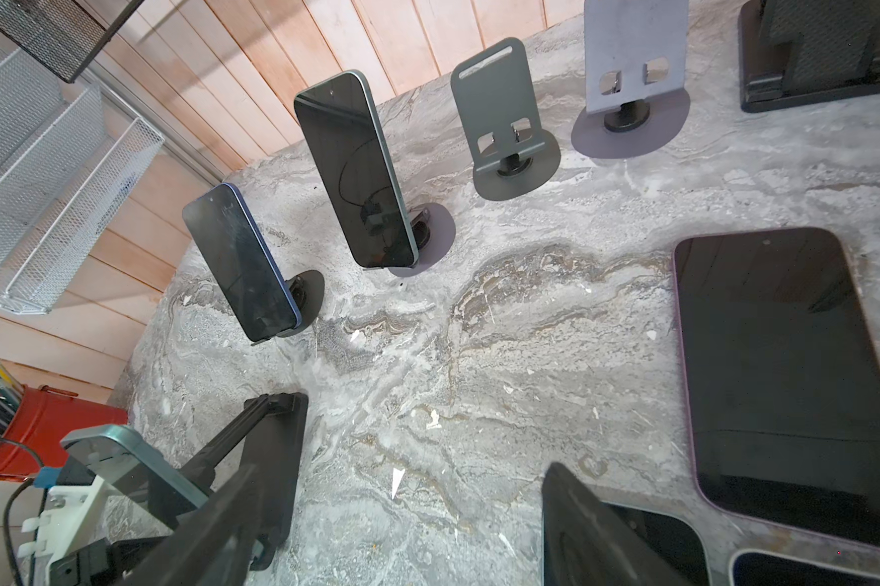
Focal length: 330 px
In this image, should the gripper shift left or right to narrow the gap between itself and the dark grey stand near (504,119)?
Right.

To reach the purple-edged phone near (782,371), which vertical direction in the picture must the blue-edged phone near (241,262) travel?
Down.

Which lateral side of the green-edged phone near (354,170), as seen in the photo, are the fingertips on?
Right.

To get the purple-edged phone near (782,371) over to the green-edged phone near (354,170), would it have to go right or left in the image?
Left.

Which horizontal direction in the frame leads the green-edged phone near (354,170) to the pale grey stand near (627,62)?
Right.

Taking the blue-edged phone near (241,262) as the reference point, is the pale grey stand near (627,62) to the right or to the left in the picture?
Right.

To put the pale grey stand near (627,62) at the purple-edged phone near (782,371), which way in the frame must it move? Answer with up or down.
Down.

